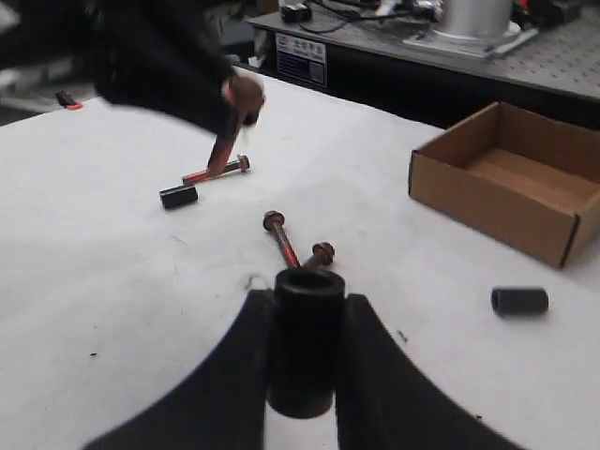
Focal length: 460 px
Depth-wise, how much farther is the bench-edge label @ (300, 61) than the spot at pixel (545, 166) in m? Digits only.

0.303

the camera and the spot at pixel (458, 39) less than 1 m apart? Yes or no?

yes

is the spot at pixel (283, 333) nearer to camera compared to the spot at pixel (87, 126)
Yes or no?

yes

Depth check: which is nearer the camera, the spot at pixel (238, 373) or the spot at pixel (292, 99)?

spot at pixel (238, 373)

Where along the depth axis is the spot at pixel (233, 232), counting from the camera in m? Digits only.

0.427

